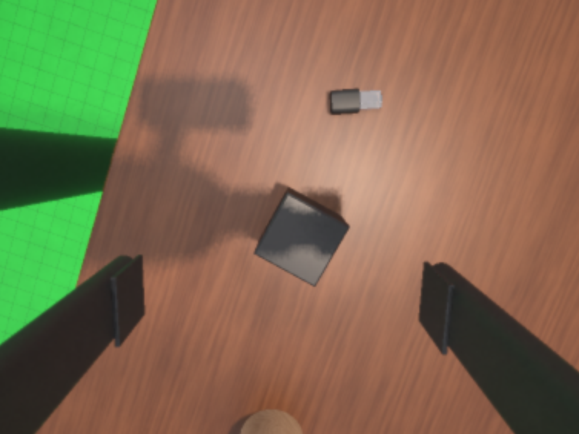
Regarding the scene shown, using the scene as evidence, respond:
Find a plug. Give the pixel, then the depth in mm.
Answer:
[354,100], 239 mm

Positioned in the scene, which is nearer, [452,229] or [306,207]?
[306,207]

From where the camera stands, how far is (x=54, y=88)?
89.9cm

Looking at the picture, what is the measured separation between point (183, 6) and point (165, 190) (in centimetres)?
13.0

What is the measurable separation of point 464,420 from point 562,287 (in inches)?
4.95

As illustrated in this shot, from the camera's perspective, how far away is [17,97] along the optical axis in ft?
2.966

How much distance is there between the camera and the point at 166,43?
0.808 feet

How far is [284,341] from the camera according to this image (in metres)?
0.283

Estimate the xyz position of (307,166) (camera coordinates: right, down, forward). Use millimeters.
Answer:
(13, -37, 260)

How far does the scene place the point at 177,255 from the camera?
0.893 ft

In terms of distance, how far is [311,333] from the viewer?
28.2cm

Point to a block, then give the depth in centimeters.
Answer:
(301, 236), 22.4 centimeters

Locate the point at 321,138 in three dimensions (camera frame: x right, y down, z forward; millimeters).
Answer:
(23, -57, 257)

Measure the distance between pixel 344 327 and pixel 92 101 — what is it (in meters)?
0.911

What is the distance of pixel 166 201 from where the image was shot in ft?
0.871

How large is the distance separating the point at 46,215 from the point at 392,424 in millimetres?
994

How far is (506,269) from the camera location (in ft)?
0.891
